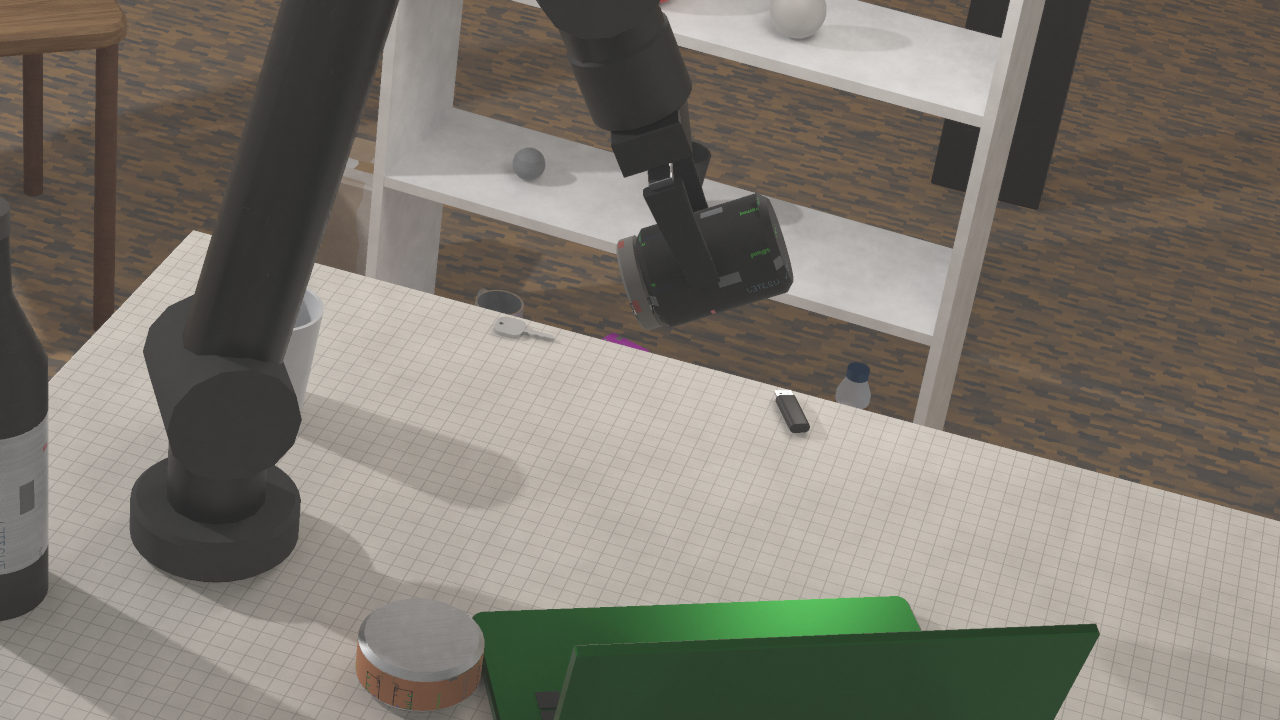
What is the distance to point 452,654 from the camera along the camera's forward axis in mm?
1637

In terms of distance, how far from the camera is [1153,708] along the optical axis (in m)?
1.741

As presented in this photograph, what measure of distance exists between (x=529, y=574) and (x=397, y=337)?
0.318 metres

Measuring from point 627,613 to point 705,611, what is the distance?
0.057 metres

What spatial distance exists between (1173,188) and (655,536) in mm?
2474

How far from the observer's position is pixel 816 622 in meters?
1.754

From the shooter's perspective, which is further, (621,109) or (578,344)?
(578,344)

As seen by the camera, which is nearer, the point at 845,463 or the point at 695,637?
the point at 695,637

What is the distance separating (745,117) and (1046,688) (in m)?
2.681

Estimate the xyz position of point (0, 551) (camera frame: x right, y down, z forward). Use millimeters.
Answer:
(-423, 127, 1628)

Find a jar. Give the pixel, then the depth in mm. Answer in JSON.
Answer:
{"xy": [733, 253], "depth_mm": 1734}

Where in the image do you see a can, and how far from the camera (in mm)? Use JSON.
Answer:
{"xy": [419, 655], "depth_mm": 1632}

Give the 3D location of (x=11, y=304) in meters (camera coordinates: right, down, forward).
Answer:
(-0.398, -0.035, 1.559)

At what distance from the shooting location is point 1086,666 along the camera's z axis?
1771mm

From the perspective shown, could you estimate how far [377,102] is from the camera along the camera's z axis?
3998 millimetres

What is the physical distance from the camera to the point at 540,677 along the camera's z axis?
1.665 m

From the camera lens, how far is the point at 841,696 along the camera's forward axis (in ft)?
4.850

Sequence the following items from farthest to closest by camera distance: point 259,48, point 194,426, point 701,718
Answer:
point 259,48 → point 194,426 → point 701,718

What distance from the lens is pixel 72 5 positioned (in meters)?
3.123
